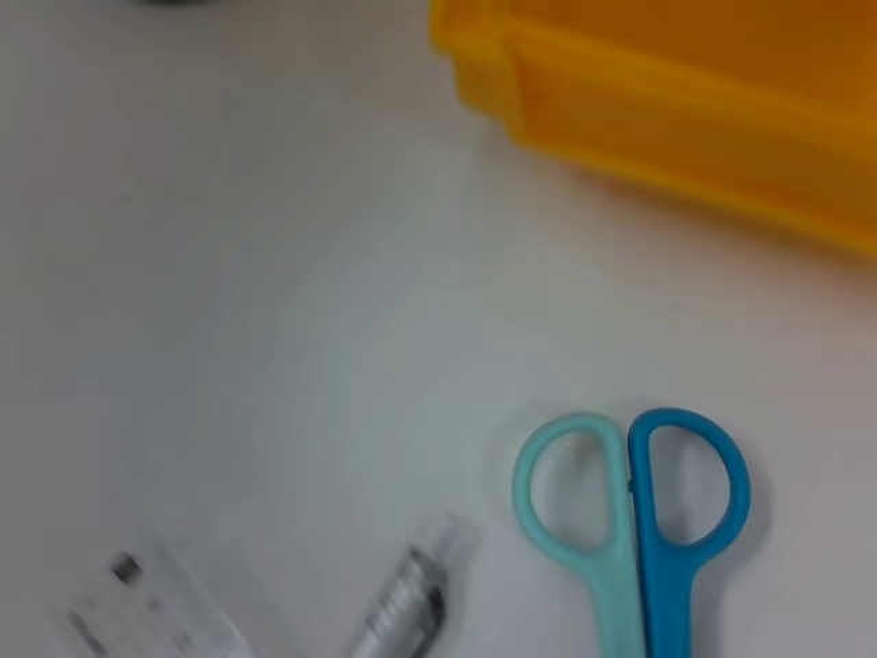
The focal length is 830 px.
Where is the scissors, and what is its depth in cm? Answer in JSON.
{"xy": [659, 595], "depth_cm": 18.0}
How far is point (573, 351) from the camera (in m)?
0.21
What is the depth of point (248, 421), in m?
0.21
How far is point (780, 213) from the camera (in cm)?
17.4
